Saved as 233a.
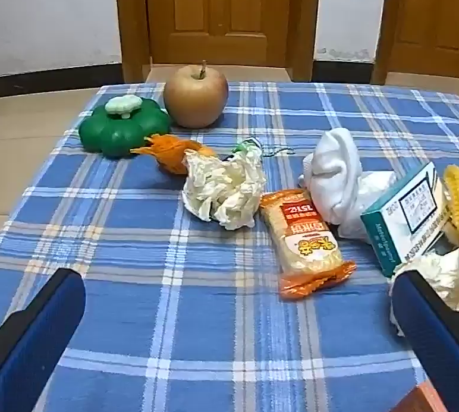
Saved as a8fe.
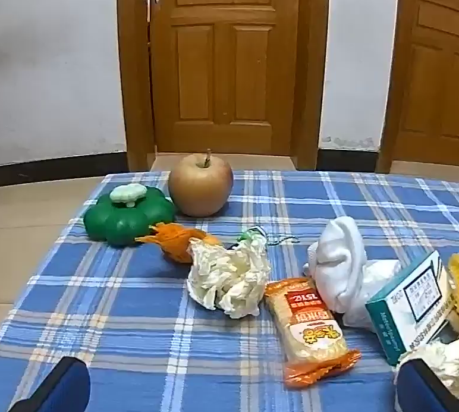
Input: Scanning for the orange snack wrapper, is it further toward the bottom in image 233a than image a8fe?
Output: No.
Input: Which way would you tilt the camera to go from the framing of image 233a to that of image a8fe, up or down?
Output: Up.
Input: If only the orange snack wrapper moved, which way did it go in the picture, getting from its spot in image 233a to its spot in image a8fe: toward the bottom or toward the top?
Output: Toward the bottom.
